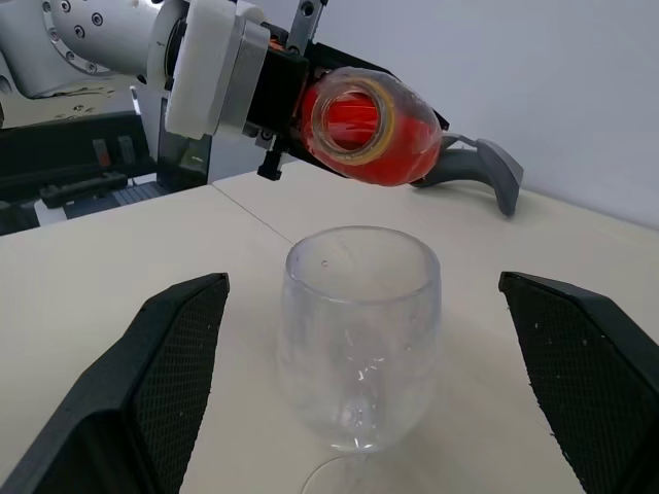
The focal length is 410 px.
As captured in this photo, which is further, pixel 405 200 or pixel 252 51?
pixel 405 200

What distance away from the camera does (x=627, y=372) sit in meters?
0.06

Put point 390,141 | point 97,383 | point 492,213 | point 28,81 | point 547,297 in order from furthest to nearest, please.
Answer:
point 492,213
point 28,81
point 390,141
point 547,297
point 97,383

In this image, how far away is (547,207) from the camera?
579mm

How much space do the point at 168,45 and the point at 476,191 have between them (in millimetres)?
534

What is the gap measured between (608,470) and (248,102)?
0.537 feet

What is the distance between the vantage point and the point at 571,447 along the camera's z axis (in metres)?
0.07

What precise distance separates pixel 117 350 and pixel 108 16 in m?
0.18

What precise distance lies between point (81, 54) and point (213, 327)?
18.5 cm

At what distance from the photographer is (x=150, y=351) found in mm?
64

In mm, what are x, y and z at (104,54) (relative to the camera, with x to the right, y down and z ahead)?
(-108, -95, 195)

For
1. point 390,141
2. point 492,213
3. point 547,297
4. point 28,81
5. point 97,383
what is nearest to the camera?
point 97,383

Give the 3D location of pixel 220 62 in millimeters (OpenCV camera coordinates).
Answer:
(-41, -73, 157)

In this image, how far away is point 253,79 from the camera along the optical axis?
165mm

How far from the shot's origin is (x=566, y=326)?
0.08 metres

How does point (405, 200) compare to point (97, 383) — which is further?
point (405, 200)

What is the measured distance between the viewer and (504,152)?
0.54 m

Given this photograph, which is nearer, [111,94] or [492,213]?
[111,94]

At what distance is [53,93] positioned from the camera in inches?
8.48

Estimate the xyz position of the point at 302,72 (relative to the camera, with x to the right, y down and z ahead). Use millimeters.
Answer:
(-9, -74, 168)

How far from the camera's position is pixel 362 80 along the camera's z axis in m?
0.15

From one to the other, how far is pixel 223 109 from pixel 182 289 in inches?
4.35

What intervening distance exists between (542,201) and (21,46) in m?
0.62
